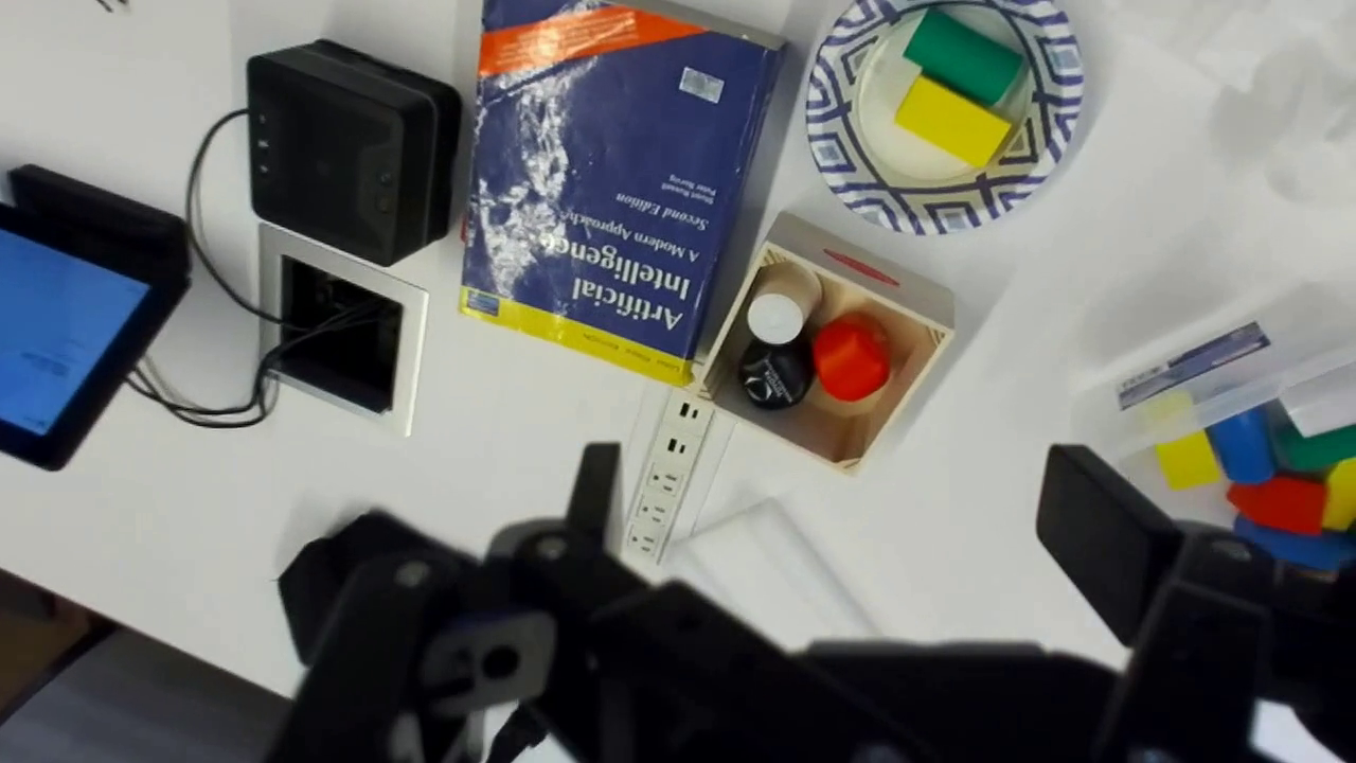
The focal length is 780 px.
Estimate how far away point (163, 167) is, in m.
0.663
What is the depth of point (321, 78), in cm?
50.2
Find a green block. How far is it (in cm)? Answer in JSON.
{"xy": [965, 56], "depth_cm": 44.1}
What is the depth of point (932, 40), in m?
0.444
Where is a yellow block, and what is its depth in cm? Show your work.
Position in the image: (952, 120)
Opposite edges: (905, 96), (997, 150)
Size in pixels = √((997 − 905)² + (150 − 96)²) = 107 px
True size ≈ 6.2 cm
Distance from the camera = focal length × true size ÷ size in pixels = 780 × 6.2 ÷ 107 = 45.2 cm
